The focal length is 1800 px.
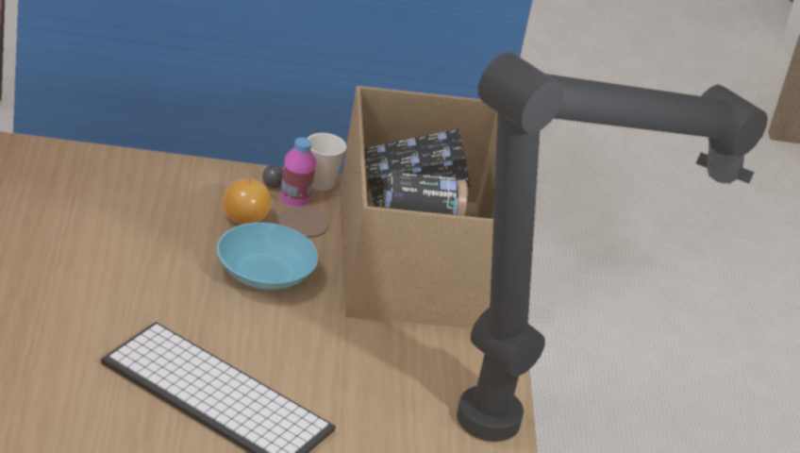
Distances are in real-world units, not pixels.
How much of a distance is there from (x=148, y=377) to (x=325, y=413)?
0.278m

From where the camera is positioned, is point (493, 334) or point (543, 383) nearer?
point (493, 334)

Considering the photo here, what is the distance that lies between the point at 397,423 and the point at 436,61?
1.011 meters

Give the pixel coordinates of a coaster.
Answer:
(304, 221)

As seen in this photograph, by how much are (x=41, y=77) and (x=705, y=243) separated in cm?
179.9

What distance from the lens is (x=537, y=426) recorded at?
3853 millimetres

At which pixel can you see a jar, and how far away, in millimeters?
(425, 193), 2956 millimeters

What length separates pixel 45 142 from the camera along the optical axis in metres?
3.264

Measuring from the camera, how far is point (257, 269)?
3.040 m

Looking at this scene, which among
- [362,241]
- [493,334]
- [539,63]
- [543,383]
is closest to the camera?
[493,334]

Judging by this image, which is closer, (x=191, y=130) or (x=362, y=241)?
(x=362, y=241)

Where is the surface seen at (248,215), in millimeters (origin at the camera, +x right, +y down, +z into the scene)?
(-262, -19, 3106)

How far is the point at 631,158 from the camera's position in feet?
15.825

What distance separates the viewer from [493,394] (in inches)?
108.15

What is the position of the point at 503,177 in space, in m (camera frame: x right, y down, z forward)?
(0.142, -0.067, 2.472)

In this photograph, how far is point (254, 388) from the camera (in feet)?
9.095

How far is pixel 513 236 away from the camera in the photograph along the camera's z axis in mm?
2536

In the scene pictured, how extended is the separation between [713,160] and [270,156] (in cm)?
116.5

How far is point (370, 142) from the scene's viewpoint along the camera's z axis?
3225mm
